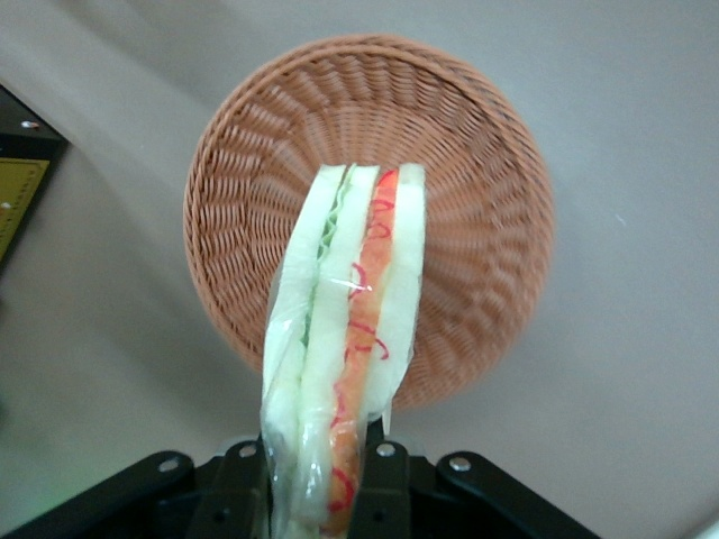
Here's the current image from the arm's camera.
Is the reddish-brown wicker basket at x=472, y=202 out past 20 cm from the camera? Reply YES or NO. YES
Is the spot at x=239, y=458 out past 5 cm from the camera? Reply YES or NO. YES
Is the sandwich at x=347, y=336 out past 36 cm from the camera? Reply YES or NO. NO
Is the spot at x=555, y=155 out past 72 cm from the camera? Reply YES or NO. NO
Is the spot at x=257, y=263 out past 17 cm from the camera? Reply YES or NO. YES
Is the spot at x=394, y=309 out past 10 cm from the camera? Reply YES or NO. YES
